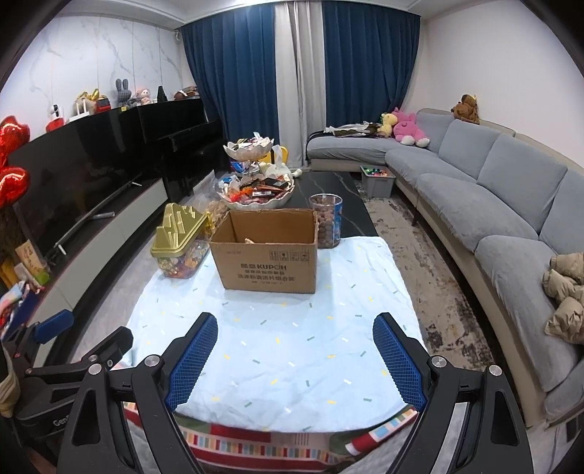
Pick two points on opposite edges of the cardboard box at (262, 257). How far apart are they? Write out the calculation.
Actual span ~ 20.6 cm
Edge pixels: (262, 291), (264, 210)
Span in the image = sqrt((264 - 262)**2 + (291 - 210)**2) = 81 px
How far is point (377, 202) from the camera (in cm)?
179.4
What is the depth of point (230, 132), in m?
2.511
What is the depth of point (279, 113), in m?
2.371
